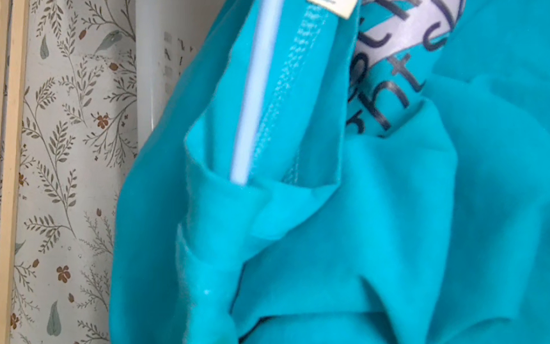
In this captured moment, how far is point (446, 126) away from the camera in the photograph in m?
0.17

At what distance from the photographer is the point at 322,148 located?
15.2 cm

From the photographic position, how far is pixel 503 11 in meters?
0.20

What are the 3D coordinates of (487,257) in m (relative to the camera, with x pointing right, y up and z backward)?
(0.060, -0.025, -0.150)

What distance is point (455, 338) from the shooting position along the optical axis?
15.1cm

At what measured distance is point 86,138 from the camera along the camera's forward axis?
0.39m

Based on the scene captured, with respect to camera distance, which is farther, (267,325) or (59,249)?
(59,249)

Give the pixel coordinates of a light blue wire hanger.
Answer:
(271, 13)

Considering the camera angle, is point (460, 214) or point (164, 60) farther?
point (164, 60)

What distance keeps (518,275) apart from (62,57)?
0.40 metres

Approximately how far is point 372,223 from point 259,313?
4.1 cm

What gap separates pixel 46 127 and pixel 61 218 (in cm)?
8.9

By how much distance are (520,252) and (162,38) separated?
21.1 cm

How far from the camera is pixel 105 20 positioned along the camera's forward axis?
1.297ft

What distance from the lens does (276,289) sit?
5.34 inches

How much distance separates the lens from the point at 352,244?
0.445 ft

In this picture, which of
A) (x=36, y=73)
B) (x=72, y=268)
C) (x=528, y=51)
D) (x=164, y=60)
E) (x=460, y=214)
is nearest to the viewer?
(x=460, y=214)

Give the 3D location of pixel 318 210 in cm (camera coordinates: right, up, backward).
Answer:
(1.2, -1.2, -14.4)
